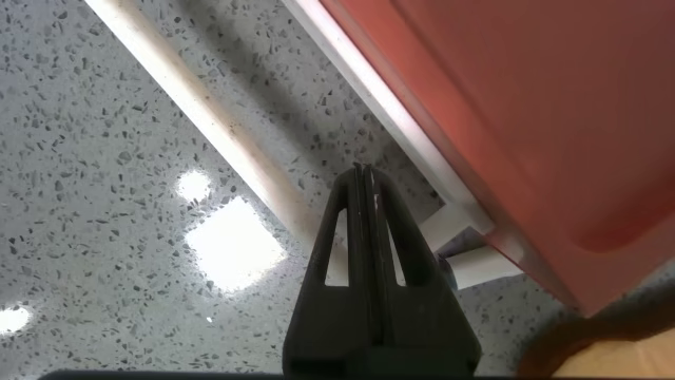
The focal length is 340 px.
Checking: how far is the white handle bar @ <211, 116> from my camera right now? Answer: 0.113 m
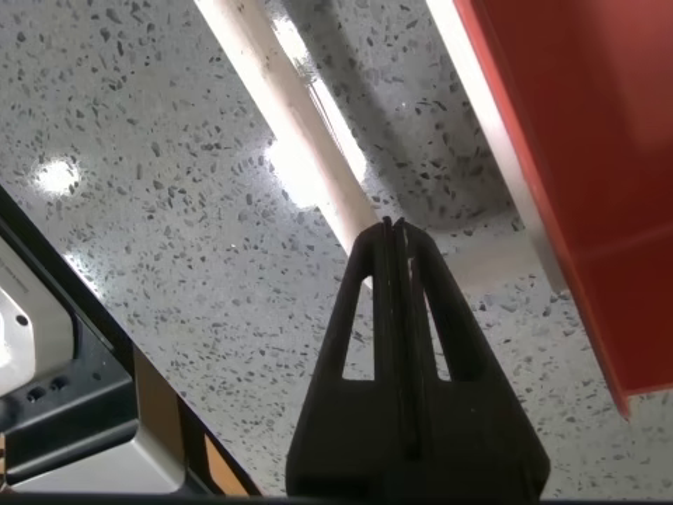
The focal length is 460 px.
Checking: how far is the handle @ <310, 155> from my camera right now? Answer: 0.129 m
